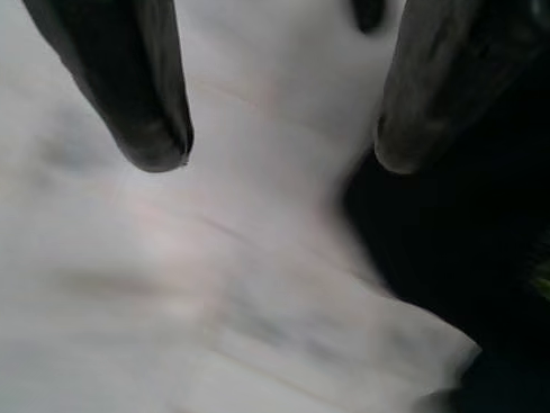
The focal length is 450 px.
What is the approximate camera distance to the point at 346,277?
73.7 centimetres

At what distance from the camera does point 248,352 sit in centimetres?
73.0

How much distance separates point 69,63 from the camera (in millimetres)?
64

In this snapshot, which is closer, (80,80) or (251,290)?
(80,80)

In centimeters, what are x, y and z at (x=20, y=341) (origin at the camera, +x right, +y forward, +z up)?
(-40.7, 70.8, -21.6)

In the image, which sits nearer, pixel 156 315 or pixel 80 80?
pixel 80 80

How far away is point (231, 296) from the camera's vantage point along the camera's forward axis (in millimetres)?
698

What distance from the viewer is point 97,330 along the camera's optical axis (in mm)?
710

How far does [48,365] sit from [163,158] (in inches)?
30.15

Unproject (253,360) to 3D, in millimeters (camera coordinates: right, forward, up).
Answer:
(-35, 736, -253)

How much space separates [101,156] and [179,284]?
225 millimetres

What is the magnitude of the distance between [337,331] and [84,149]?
491mm

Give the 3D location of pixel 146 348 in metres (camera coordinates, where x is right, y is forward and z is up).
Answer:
(-0.206, 0.717, -0.228)

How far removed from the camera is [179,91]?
83mm

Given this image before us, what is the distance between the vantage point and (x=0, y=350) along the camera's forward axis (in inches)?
27.89

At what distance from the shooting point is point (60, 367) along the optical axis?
721 millimetres

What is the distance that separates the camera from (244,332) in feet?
2.357

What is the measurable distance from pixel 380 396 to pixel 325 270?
277mm

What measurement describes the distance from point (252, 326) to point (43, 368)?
0.347 metres

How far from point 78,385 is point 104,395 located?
1.77 inches
